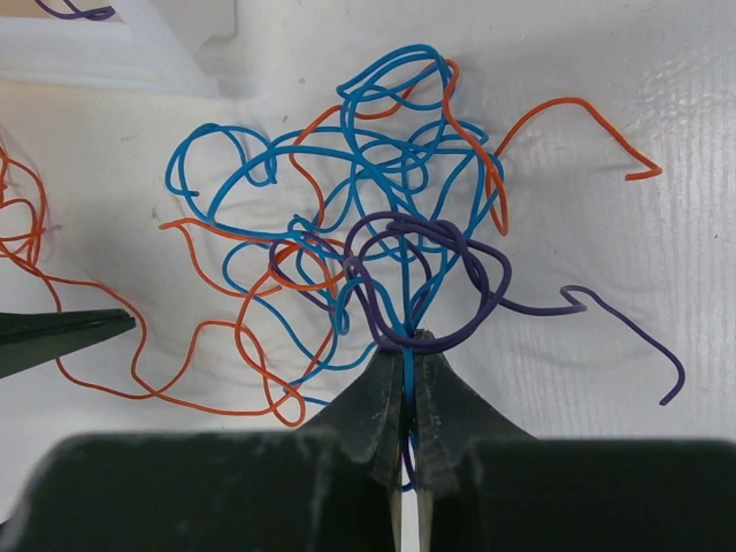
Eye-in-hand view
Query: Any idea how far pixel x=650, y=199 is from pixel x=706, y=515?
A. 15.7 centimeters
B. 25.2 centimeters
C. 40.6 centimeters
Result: A
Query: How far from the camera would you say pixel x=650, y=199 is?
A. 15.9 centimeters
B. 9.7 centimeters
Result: A
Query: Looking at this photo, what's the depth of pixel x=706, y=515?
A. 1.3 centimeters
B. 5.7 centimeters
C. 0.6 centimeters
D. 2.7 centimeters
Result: D
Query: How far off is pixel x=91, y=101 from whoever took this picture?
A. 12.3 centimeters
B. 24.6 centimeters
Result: B
